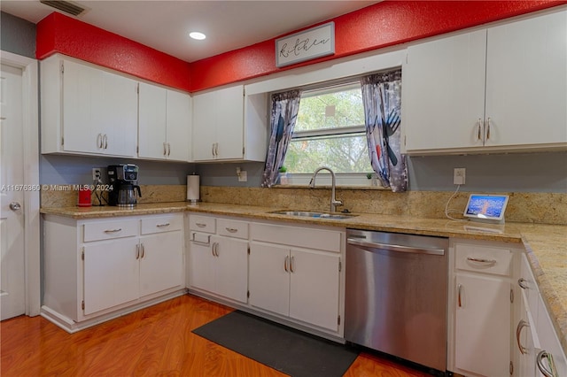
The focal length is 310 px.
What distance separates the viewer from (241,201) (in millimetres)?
3500

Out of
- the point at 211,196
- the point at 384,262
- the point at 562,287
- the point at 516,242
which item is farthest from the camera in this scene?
the point at 211,196

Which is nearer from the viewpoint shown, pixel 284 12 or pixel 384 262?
pixel 384 262

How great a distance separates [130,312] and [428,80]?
9.84 ft

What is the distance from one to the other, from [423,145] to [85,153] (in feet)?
9.00

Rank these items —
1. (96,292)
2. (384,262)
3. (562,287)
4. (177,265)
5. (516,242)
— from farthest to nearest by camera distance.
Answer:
1. (177,265)
2. (96,292)
3. (384,262)
4. (516,242)
5. (562,287)

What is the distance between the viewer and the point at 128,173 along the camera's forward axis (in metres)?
2.93

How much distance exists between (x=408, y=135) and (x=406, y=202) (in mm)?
567

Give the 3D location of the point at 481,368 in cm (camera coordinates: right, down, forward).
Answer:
(108, 99, 168)

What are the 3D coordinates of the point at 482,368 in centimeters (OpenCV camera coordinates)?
(109, 99, 168)

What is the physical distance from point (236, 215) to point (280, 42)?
161cm

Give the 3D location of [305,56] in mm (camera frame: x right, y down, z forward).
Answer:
(188, -1145, 2660)

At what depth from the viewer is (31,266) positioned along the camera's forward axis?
2643 mm

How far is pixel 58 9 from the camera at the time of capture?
2400 mm

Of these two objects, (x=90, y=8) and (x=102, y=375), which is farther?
(x=90, y=8)

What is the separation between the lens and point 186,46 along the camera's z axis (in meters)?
3.14

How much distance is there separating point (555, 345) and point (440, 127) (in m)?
1.58

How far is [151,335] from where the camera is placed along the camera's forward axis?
2287 millimetres

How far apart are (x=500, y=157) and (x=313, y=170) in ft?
5.14

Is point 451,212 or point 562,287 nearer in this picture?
point 562,287

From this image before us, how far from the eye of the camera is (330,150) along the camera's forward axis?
303cm

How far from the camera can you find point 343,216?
2568 millimetres

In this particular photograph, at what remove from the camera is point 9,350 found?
207 centimetres
